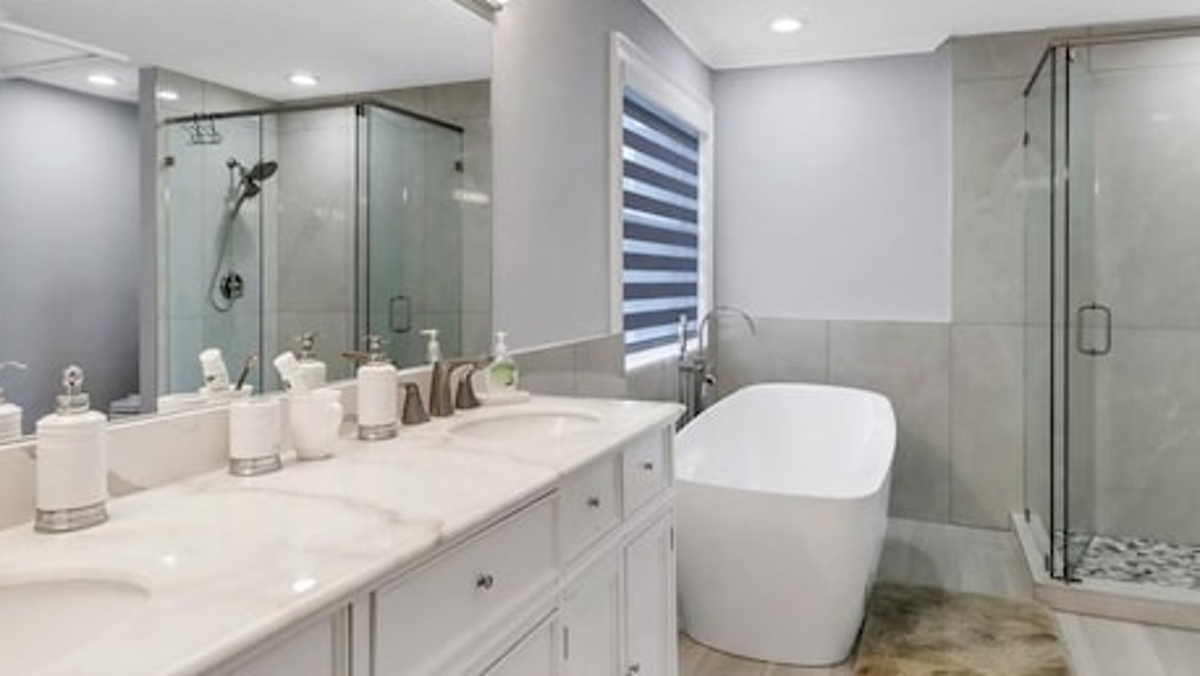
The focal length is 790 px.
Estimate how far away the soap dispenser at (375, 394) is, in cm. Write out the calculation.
Opposite edges: (378, 335), (378, 440)
Real size: about 21.7 cm
Size in pixels = 440 - 335 = 105 px
Depth = focal length * real size / size in pixels = 790 * 21.7 / 105 = 163.3 cm
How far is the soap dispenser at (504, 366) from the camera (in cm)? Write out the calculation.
Opposite edges: (499, 331), (504, 393)
Real size: about 15.9 cm
Size in pixels = sqrt((504 - 499)^2 + (393 - 331)^2) = 62 px
Depth = focal length * real size / size in pixels = 790 * 15.9 / 62 = 202.6 cm
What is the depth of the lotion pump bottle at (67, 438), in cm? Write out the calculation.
Opposite edges: (72, 364), (72, 531)
Real size: about 21.7 cm
Size in pixels = 531 - 364 = 167 px
Depth = focal length * real size / size in pixels = 790 * 21.7 / 167 = 102.7 cm
